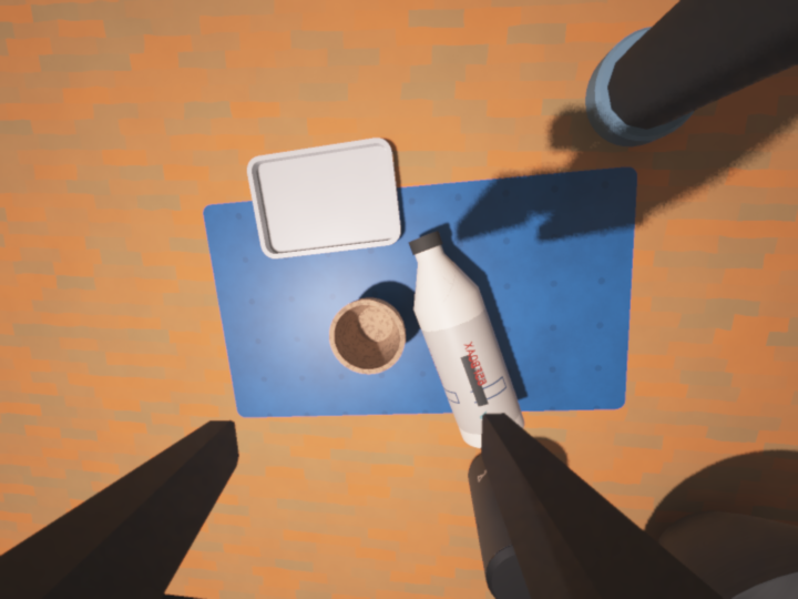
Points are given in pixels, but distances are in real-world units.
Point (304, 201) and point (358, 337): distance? 15.4 cm.
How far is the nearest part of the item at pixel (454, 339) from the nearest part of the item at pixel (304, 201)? 1.6 cm.
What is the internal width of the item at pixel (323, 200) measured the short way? 9.2 cm.
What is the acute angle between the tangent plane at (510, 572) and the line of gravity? 90 deg.
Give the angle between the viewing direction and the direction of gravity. 11 deg.
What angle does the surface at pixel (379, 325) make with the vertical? 90 deg.
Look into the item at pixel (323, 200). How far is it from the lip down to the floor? 1.0 cm.
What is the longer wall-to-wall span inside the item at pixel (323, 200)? 13.7 cm.
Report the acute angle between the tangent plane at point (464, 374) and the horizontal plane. 13 deg.
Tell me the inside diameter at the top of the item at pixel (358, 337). 6.3 cm.
